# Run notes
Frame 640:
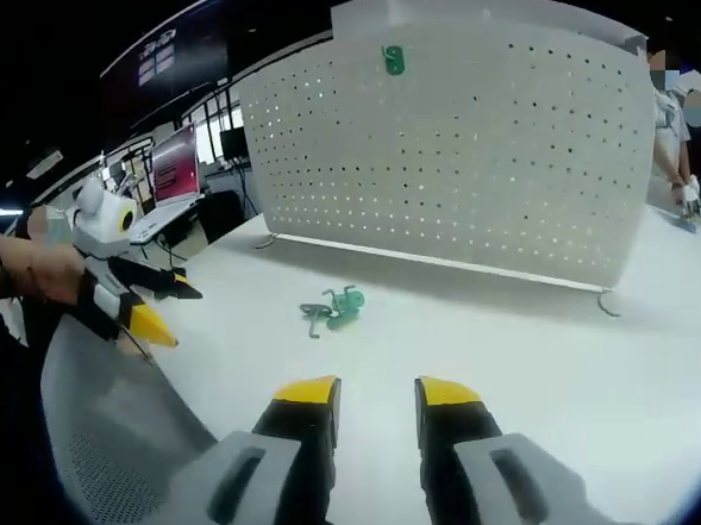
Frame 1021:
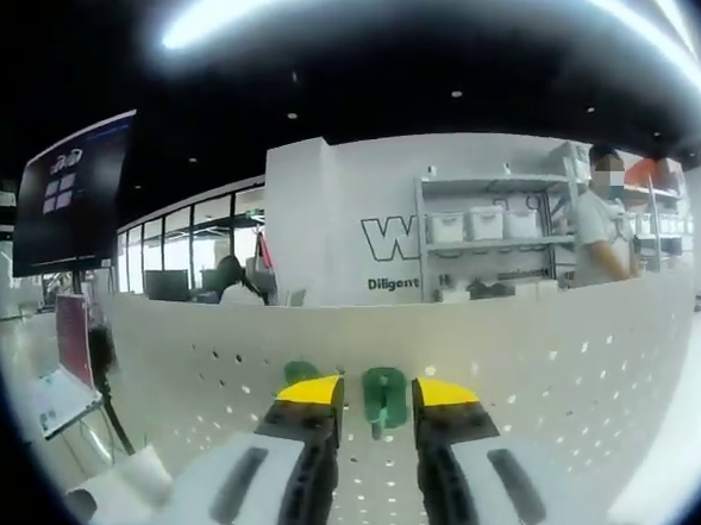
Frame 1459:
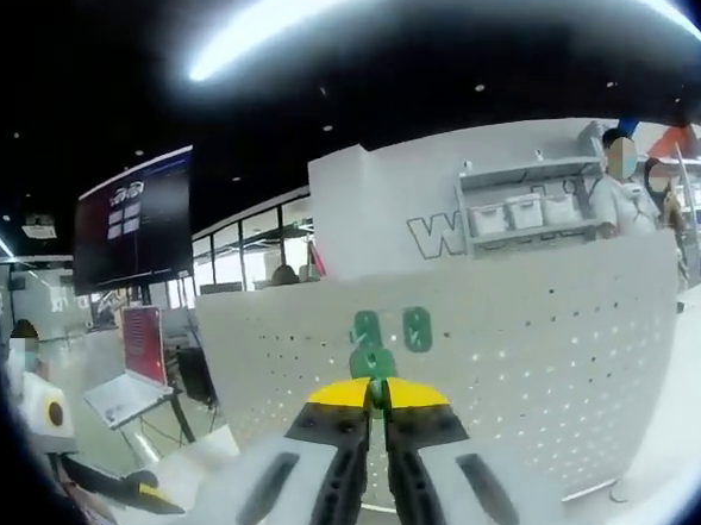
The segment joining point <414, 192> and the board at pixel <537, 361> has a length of 264 centimeters.
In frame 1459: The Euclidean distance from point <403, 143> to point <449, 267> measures 285 centimeters.
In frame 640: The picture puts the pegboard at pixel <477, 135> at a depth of 26 centimeters.
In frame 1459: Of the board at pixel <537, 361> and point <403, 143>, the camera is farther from point <403, 143>.
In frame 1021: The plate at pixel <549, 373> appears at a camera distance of 11 centimeters.
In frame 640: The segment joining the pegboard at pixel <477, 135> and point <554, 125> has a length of 11 centimeters.
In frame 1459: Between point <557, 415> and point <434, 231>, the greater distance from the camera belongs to point <434, 231>.
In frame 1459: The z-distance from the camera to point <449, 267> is 21 centimeters.
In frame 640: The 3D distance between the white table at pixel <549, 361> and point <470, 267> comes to 20 centimeters.
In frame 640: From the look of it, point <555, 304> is 26 centimeters from the camera.
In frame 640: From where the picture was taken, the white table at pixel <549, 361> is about 20 centimeters away.
